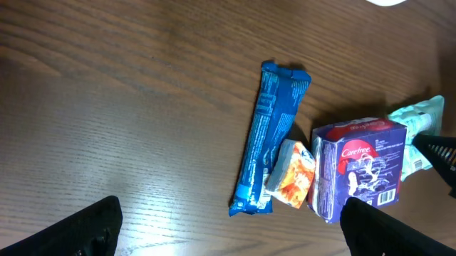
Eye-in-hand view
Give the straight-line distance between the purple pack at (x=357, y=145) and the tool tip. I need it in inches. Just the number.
9.5
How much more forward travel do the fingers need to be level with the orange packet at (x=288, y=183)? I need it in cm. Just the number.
14.6
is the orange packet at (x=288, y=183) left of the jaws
no
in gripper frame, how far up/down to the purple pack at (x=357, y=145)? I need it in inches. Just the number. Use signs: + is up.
-2.7
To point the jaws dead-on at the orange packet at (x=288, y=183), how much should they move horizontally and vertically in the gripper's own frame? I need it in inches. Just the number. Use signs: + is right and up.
(2.8, -4.2)
